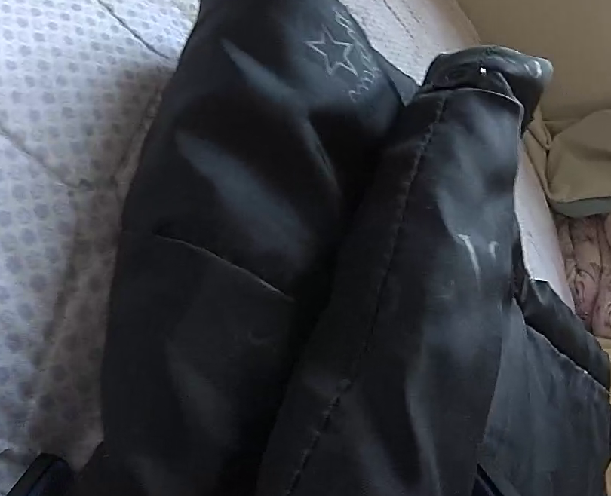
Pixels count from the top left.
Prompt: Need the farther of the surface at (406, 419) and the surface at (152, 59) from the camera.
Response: The surface at (152, 59).

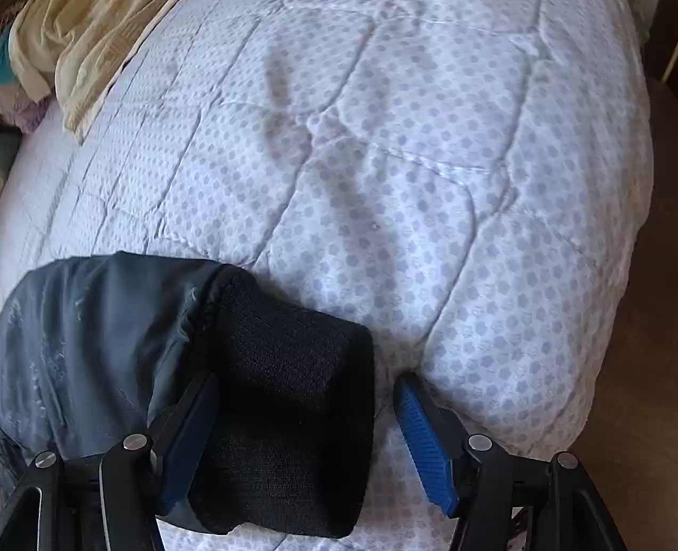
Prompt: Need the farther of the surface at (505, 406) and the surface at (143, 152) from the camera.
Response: The surface at (143, 152).

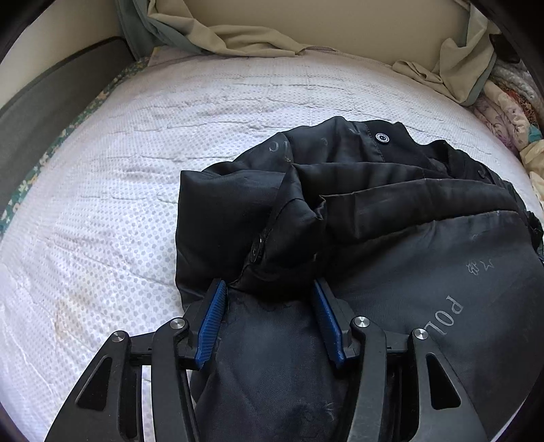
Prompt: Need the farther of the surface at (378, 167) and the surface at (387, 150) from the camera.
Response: The surface at (387, 150).

